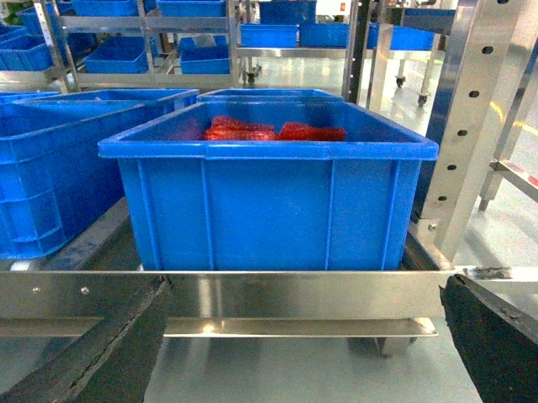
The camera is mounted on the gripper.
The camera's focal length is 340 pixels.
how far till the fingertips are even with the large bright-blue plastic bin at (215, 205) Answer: Something like 23.8 centimetres.
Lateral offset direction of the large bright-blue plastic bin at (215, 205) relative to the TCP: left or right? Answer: That's left.
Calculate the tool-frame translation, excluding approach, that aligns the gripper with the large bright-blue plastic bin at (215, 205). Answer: It's 7.6 centimetres to the left and 10.8 centimetres down in the gripper's frame.
